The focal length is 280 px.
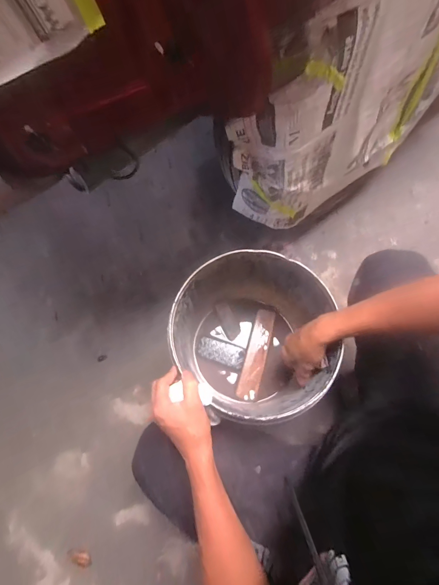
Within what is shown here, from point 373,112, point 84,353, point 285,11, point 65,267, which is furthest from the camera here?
point 65,267

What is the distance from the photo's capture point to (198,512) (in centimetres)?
38.9

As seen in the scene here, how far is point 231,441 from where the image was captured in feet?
1.71

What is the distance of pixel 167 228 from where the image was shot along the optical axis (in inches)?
37.11

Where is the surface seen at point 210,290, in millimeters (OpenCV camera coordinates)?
(-24, -6, 727)

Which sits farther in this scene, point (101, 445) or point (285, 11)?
point (101, 445)

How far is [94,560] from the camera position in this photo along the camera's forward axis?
0.68 meters

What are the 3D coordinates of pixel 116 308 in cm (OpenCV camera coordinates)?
(-32.1, 5.1, 87.8)

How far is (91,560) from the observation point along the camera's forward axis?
680mm

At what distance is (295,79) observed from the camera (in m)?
0.44

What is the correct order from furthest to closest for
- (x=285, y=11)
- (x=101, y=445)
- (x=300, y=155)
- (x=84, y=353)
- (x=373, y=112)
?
(x=84, y=353), (x=101, y=445), (x=373, y=112), (x=300, y=155), (x=285, y=11)

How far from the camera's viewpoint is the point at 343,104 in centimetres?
51.6

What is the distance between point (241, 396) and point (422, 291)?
0.45 m

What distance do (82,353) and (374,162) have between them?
40.31 inches

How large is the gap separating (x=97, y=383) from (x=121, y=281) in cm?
31.3

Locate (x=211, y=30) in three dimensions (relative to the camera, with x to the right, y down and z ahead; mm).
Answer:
(-10, -326, 350)

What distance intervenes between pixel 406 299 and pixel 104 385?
2.524ft

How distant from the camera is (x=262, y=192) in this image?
625 mm

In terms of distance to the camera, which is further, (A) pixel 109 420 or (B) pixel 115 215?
(B) pixel 115 215

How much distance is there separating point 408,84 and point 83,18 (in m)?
0.72

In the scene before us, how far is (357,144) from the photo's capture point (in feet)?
2.18

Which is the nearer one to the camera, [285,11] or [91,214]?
[285,11]

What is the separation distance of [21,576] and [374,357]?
39.87 inches
